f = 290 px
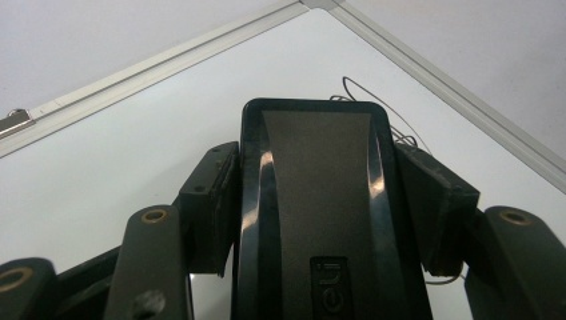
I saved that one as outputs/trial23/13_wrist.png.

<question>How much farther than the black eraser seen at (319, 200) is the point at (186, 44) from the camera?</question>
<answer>9.6 cm.</answer>
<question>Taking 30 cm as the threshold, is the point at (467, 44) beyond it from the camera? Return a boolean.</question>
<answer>False</answer>
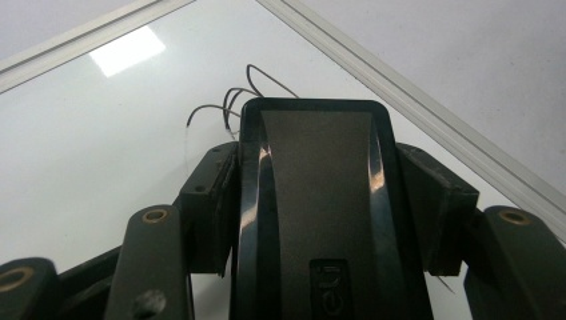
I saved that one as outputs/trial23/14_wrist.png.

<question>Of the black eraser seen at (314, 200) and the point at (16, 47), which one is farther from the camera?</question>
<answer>The point at (16, 47).</answer>
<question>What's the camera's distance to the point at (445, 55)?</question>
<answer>16.7 cm.</answer>
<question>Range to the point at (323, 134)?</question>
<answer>8.4 cm.</answer>
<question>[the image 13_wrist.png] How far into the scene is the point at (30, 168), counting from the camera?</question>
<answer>13.1 cm.</answer>
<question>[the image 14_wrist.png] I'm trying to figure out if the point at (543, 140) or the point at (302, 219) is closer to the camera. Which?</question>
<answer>The point at (302, 219).</answer>
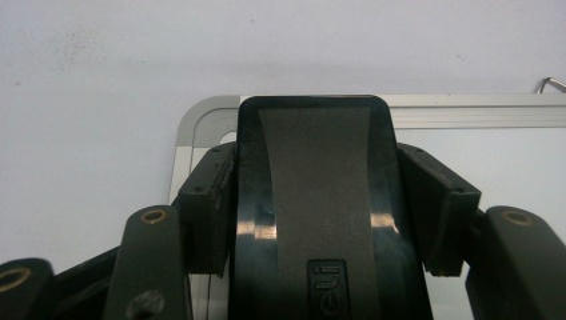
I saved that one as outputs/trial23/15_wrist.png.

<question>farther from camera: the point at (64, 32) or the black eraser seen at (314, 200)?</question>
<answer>The point at (64, 32).</answer>
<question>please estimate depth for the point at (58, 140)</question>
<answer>13.0 cm.</answer>
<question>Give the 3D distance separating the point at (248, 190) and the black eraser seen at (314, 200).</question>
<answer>1.8 cm.</answer>
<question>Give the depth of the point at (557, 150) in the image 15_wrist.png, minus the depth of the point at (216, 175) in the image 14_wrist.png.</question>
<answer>4.8 cm.</answer>
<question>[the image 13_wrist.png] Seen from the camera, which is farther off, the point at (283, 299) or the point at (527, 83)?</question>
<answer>The point at (527, 83).</answer>
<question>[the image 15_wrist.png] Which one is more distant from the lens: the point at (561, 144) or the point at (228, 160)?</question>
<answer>The point at (561, 144).</answer>
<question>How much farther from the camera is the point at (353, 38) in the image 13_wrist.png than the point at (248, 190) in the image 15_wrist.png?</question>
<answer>11.2 cm.</answer>
